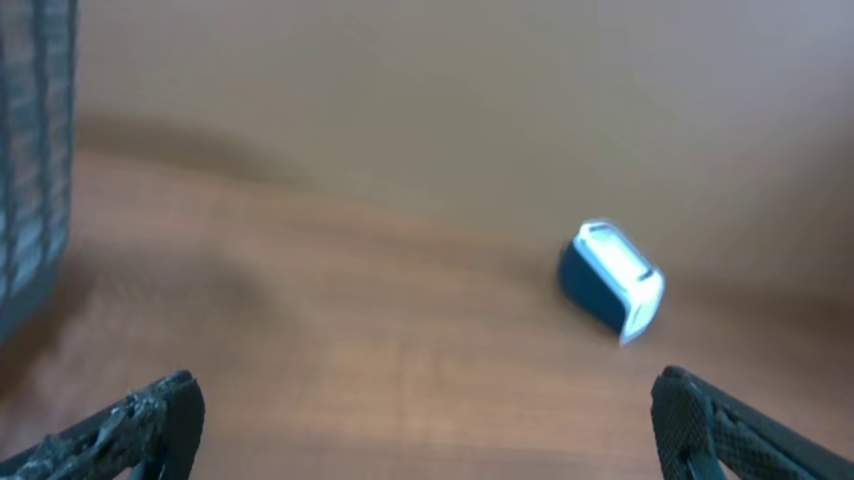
What's the sideways correction so the jaws line up with the white barcode scanner at (611, 282)? Answer: right: 205 mm
Estimate the distance from the camera to the white barcode scanner at (611, 282). Answer: 488 mm
